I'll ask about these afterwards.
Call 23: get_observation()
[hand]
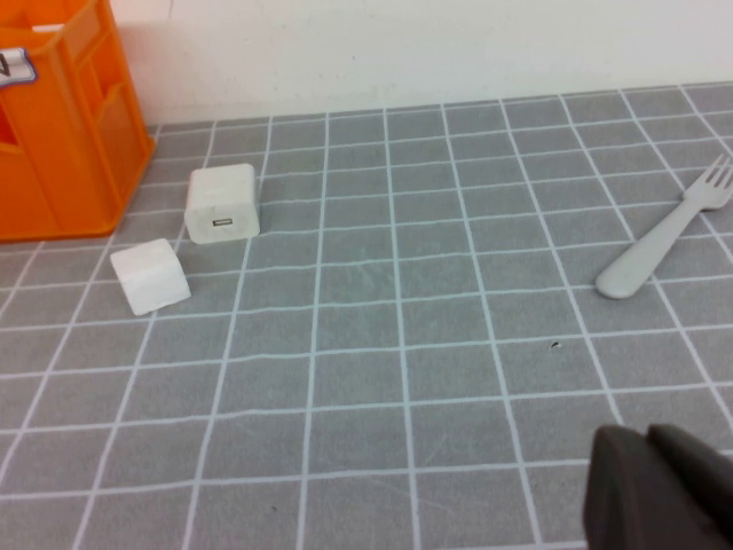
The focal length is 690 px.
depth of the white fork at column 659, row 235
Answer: Roughly 446 millimeters.
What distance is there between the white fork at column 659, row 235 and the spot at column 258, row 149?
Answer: Roughly 326 millimeters.
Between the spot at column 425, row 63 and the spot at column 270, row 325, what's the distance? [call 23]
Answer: Roughly 322 millimeters.
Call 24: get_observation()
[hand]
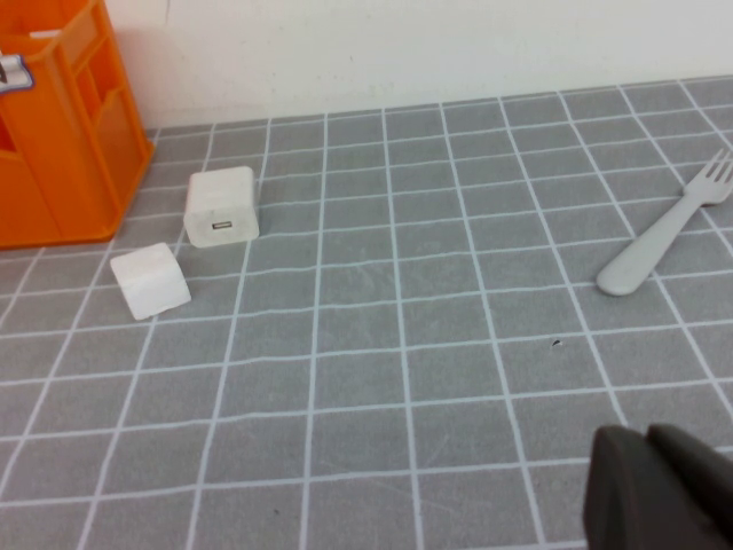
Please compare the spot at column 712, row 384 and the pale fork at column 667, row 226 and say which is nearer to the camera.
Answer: The spot at column 712, row 384.
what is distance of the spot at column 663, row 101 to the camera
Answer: Roughly 599 millimeters.
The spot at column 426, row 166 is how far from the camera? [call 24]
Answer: Roughly 551 millimeters.
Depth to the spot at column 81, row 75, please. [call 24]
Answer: Roughly 480 millimeters.
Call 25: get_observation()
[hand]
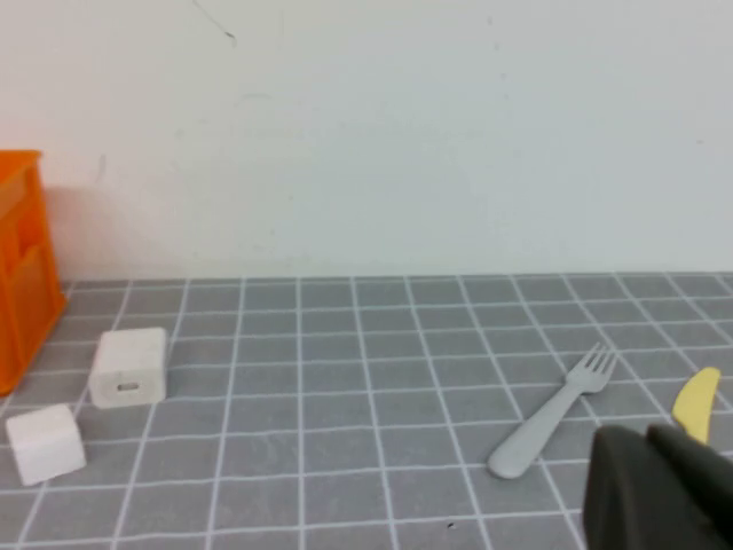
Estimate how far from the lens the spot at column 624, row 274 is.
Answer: Roughly 711 millimeters.
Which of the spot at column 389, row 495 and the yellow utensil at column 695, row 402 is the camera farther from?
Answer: The yellow utensil at column 695, row 402.
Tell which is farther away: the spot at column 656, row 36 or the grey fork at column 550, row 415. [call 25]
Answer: The spot at column 656, row 36.
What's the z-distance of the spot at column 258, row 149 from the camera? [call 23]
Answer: Roughly 592 millimeters.
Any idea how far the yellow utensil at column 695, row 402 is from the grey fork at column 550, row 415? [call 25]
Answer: Roughly 121 millimeters.
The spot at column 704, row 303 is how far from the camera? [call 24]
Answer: Roughly 400 millimeters.
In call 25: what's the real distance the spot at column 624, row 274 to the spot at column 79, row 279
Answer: Roughly 533 millimeters.
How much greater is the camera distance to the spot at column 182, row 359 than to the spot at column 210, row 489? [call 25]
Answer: Roughly 126 millimeters.
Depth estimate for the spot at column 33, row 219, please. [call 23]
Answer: Roughly 485 millimeters.
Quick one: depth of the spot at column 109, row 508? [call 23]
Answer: Roughly 319 millimeters.
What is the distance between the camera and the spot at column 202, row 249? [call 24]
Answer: Roughly 484 millimeters.
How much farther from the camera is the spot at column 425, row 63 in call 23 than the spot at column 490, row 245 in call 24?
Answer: 158 millimeters.
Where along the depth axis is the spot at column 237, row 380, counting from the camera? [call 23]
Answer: Roughly 376 millimeters.
